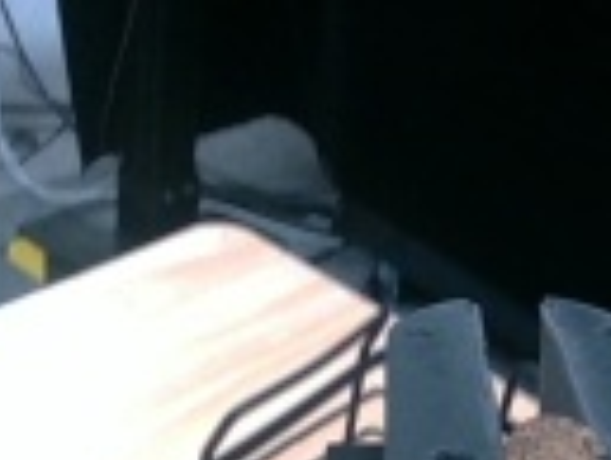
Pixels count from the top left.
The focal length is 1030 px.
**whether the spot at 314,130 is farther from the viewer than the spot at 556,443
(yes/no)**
Yes

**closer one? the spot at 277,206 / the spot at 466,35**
The spot at 466,35

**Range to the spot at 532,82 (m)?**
1.30m

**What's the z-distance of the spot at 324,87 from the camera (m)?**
1.59m

